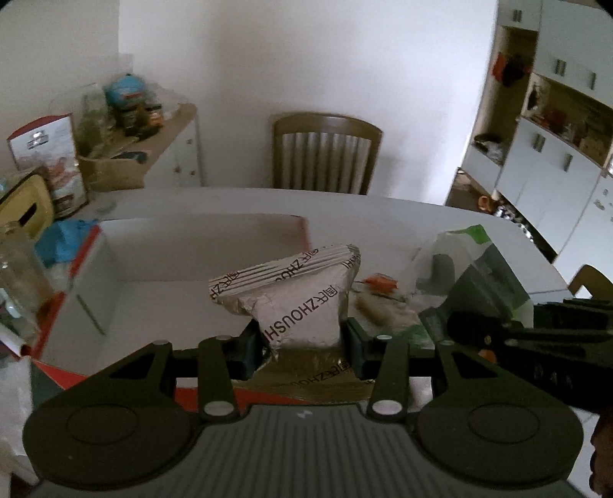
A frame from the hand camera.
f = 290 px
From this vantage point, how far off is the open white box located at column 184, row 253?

352 mm

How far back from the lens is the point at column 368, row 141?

1103 mm

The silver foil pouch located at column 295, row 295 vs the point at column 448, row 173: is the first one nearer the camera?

Yes

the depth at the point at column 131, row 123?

756 mm

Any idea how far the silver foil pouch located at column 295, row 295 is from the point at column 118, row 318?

316 mm

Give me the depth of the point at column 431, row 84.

996 mm

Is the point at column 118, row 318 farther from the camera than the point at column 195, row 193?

No

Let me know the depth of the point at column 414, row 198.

1396 mm

